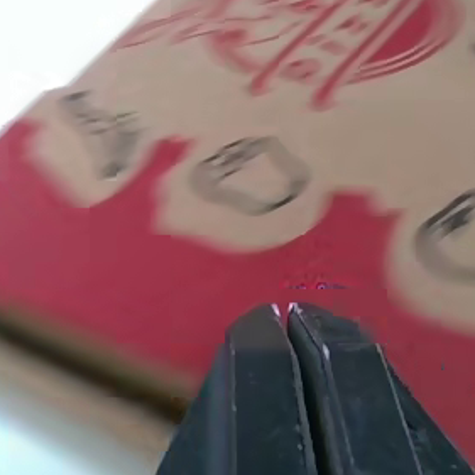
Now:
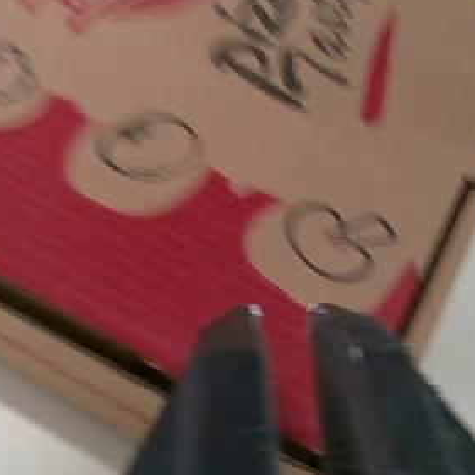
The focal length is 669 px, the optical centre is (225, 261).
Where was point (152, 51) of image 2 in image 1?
[425, 112]
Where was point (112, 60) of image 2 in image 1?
[381, 133]
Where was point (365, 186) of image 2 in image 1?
out of view
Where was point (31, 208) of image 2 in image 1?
hidden
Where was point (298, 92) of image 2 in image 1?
out of view
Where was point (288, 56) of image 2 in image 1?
out of view
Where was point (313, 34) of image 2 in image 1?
out of view
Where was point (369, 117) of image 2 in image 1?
out of view
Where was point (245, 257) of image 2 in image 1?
out of view
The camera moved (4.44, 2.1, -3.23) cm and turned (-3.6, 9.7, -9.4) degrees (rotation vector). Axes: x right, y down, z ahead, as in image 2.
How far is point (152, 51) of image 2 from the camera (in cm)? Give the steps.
In image 1: (425, 112)
Lens distortion: small
Without the rotation = (425, 112) rotated by (3.6, -9.7, 9.4) degrees = (333, 99)
Disparity in x = 333 - 152 = 181 px
Pixels from centre = 333 - 225 = 108 px
Depth = (focal length * move right - pixels from centre * move ahead) / disparity = (669 * 4.44 - 108 * (-3.23)) / 181 = (2970.36 - (-348.84)) / 181 = 3319.2 / 181 = 18.3 cm
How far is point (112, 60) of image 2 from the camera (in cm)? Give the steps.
In image 1: (381, 133)
Lens distortion: small
Without the rotation = (381, 133) rotated by (3.6, -9.7, 9.4) degrees = (289, 111)
Disparity in x = 289 - 112 = 177 px
Pixels from centre = 289 - 225 = 64 px
Depth = (focal length * move right - pixels from centre * move ahead) / disparity = (669 * 4.44 - 64 * (-3.23)) / 177 = (2970.36 - (-206.72)) / 177 = 3177.08 / 177 = 17.9 cm
